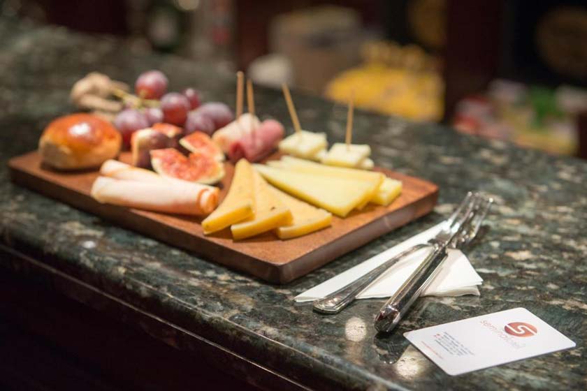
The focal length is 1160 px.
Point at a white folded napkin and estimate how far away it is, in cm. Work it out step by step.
Pixel: (402, 270)
Edges: (294, 298), (472, 266)
Apparent size = √((472 − 294)² + (298 − 266)²) = 181 px
Actual size ≈ 12.1 cm
Distance = focal length × actual size / apparent size = 1160 × 12.1 / 181 = 77.5 cm
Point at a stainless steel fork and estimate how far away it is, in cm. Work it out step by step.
Pixel: (379, 271)
Edges: (319, 311), (478, 195)
Apparent size = √((478 − 319)² + (311 − 195)²) = 197 px
Actual size ≈ 12.9 cm
Distance = focal length × actual size / apparent size = 1160 × 12.9 / 197 = 76.0 cm
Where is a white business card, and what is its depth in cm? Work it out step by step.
Pixel: (488, 340)
Edges: (415, 345), (574, 343)
Apparent size = √((574 − 415)² + (345 − 343)²) = 159 px
Actual size ≈ 9.8 cm
Distance = focal length × actual size / apparent size = 1160 × 9.8 / 159 = 71.5 cm
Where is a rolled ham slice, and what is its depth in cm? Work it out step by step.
Pixel: (157, 195)
Edges: (91, 189), (217, 200)
Apparent size = √((217 − 91)² + (200 − 189)²) = 126 px
Actual size ≈ 9.2 cm
Distance = focal length × actual size / apparent size = 1160 × 9.2 / 126 = 84.7 cm
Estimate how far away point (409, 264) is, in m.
0.796
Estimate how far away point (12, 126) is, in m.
1.086
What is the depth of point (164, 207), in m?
0.841
